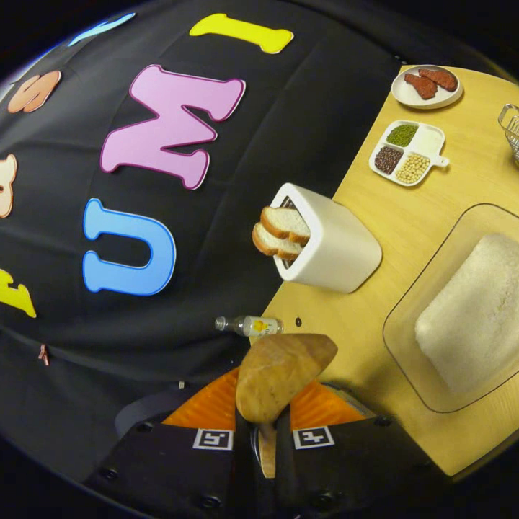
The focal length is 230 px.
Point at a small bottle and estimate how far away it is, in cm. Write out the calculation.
Pixel: (249, 325)
Edge pixels: (215, 326), (281, 326)
Size in the image = 281 − 215 = 66 px
True size ≈ 19.5 cm
Depth = focal length × true size ÷ size in the image = 230 × 19.5 ÷ 66 = 68.0 cm
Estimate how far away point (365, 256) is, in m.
0.363
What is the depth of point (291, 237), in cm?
37.1
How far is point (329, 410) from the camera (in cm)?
8.1
